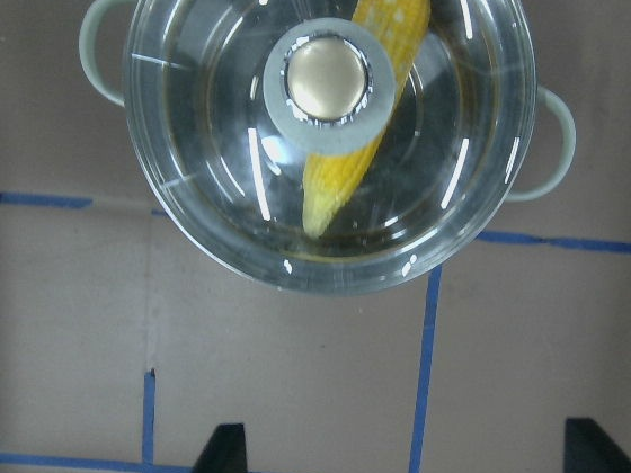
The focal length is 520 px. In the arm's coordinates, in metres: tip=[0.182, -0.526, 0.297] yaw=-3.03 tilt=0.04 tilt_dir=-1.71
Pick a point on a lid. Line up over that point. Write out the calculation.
Lid: pixel (451, 142)
Where the gripper would land: (374, 285)
Error right in the picture ~ 0.057 m
Error up in the picture ~ 0.115 m
Picture right, in the arm's axes = (cos(yaw), sin(yaw)) = (cos(-3.03), sin(-3.03)) = (-0.994, -0.111)
Picture up, in the arm's axes = (-sin(yaw), cos(yaw)) = (0.111, -0.994)
Move = error right * picture right + error up * picture up = 0.057 * (-0.994, -0.111) + 0.115 * (0.111, -0.994) = (-0.044, -0.121) m
Goal = tip + move = (0.182, -0.526) + (-0.044, -0.121) = (0.138, -0.647) m
Distance to move = sqrt((-0.044)**2 + (-0.121)**2) = 0.129 m
Lined up before moving (within 0.02 m)? 0.129 >= 0.02, so no
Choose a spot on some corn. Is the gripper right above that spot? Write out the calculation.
Corn: pixel (337, 176)
Where the gripper would land: (374, 285)
Error right in the picture ~ -0.026 m
Error up in the picture ~ 0.090 m
Picture right, in the arm's axes = (cos(yaw), sin(yaw)) = (cos(-3.03), sin(-3.03)) = (-0.994, -0.111)
Picture up, in the arm's axes = (-sin(yaw), cos(yaw)) = (0.111, -0.994)
Move = error right * picture right + error up * picture up = -0.026 * (-0.994, -0.111) + 0.090 * (0.111, -0.994) = (0.036, -0.087) m
Goal = tip + move = (0.182, -0.526) + (0.036, -0.087) = (0.218, -0.613) m
Distance to move = sqrt(0.036**2 + (-0.087)**2) = 0.094 m
Lined up (within 0.02 m)? 0.094 >= 0.02, so no
